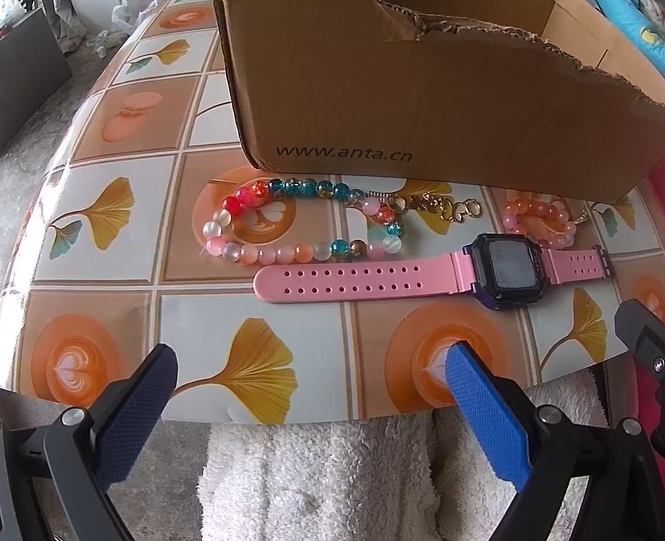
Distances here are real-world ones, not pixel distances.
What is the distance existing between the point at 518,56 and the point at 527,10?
0.854 ft

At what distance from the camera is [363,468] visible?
6.07 inches

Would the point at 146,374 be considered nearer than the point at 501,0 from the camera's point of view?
Yes

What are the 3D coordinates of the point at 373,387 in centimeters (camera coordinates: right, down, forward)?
(2.0, 5.5, 15.2)

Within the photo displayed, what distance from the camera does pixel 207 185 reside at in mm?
192

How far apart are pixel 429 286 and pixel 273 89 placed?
0.123 meters

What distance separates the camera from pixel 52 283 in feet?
0.508

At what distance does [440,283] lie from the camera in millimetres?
168

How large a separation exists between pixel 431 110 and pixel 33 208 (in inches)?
11.00

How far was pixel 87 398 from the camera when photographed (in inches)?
5.25

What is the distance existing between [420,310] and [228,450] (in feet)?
0.446

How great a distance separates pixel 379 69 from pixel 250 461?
20.5 cm

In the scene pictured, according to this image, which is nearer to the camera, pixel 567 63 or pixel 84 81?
pixel 567 63

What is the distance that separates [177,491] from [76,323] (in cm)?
55.1

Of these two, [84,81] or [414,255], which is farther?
[84,81]

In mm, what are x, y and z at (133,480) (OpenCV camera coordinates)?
(-389, 432, 492)

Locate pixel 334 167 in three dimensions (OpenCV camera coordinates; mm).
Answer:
(2, -60, 192)

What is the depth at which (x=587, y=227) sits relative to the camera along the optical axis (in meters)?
0.201

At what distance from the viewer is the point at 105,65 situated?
99.6 centimetres

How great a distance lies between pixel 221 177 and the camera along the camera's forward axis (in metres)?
0.195

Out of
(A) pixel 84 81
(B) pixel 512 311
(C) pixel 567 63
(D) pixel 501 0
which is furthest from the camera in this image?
(A) pixel 84 81

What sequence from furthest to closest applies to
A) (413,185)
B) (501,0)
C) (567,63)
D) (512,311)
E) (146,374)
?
(501,0)
(413,185)
(512,311)
(567,63)
(146,374)

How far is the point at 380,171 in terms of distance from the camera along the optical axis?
19.6 centimetres
